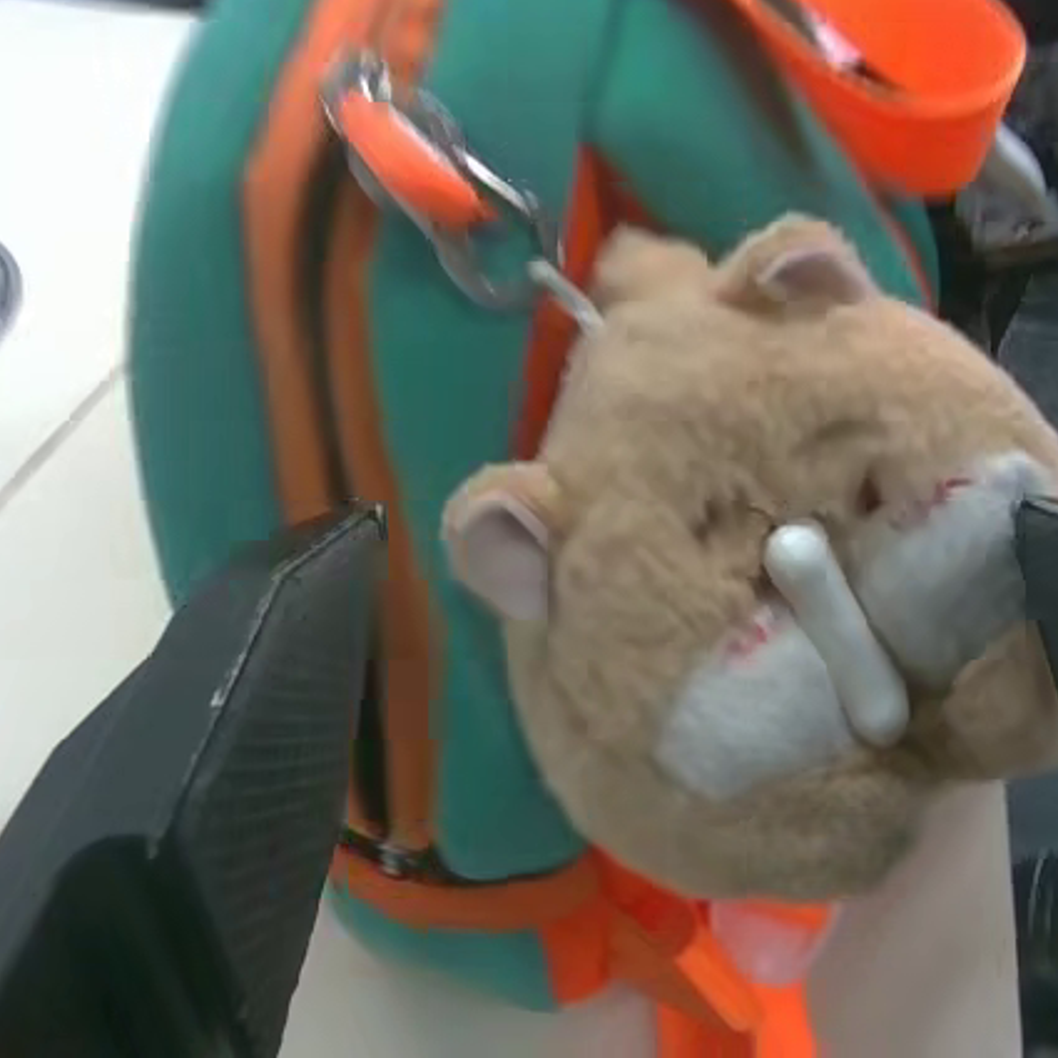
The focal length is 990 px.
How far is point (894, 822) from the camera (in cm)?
11.1
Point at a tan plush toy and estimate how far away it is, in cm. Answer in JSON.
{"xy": [755, 409], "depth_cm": 11.3}
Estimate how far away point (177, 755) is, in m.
0.061
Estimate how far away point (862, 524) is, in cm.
11.2
